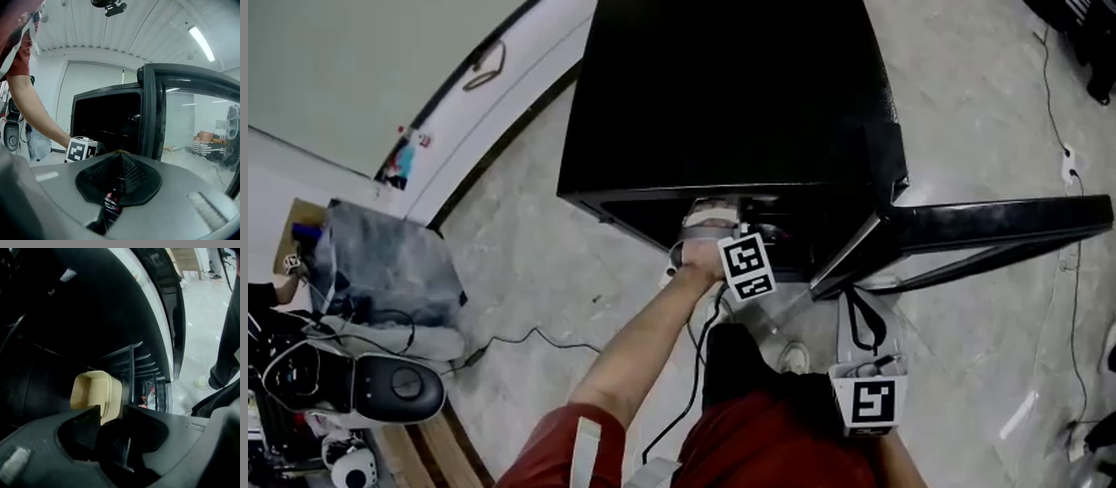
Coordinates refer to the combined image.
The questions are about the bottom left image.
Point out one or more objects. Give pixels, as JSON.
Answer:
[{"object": "cream container", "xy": [96, 394]}, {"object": "dark mini fridge", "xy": [49, 358]}]

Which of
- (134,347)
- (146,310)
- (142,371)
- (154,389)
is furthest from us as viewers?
(154,389)

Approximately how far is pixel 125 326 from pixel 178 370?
47.3 cm

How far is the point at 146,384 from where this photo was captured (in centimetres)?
51.6

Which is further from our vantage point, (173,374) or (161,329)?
(173,374)

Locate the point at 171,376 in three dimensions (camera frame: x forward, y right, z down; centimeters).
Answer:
(52.6, 39.7, 6.2)

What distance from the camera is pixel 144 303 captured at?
0.331ft

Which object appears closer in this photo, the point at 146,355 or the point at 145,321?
the point at 145,321

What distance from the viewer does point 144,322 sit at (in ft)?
0.447

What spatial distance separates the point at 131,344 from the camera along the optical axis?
7.65 inches

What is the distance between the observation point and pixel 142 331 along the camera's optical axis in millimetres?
156

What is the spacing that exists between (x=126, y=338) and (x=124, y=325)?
3.9 cm

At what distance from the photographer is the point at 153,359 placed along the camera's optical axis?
26.9 centimetres

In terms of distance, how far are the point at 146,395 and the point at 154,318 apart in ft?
1.534

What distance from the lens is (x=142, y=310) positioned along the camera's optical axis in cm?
11.5

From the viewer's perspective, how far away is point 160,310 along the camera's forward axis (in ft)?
0.388

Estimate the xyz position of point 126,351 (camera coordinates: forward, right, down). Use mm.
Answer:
(213, 17, -46)

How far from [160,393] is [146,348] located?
0.495 metres
